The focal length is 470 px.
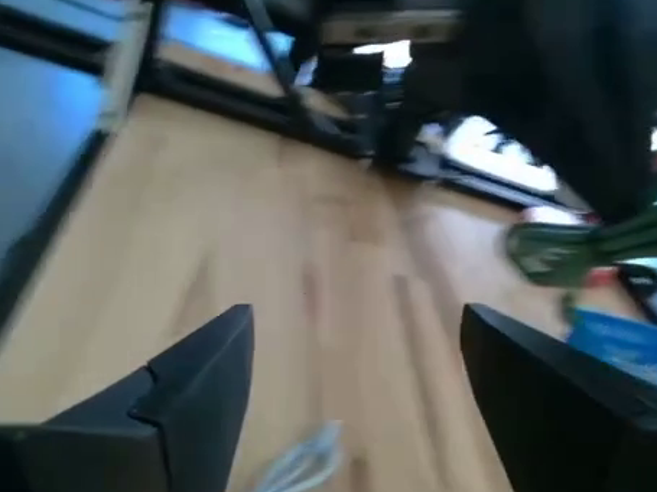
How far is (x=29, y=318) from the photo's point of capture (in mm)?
322

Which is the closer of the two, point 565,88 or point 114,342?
point 565,88

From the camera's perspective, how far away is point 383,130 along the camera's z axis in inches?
26.72

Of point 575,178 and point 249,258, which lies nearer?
point 575,178

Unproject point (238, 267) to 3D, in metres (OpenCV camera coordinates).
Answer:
(-0.083, 0.020, 0.435)

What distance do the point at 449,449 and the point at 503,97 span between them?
12.07 inches

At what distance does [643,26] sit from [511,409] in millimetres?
126

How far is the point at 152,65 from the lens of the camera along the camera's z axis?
56.6cm

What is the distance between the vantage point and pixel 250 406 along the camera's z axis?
34.0 cm

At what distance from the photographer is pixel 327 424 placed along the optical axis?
1.159ft

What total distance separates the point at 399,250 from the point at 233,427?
0.48 metres

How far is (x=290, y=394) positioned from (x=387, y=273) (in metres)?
0.20

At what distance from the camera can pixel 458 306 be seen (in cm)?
52.1

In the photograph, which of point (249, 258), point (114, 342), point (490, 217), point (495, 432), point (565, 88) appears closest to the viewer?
point (495, 432)

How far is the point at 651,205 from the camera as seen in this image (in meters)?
0.13

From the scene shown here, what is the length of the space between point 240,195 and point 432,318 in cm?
24.3

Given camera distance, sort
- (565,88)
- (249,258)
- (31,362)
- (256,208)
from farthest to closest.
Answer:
(256,208)
(249,258)
(31,362)
(565,88)

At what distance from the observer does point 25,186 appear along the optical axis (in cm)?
40.4

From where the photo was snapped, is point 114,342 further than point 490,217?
No

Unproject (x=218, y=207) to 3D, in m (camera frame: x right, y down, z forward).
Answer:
(-0.114, -0.041, 0.485)

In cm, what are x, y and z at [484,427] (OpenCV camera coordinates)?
(13.6, 15.8, 41.0)

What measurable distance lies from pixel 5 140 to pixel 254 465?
1.235 feet

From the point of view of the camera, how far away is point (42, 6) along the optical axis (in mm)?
599
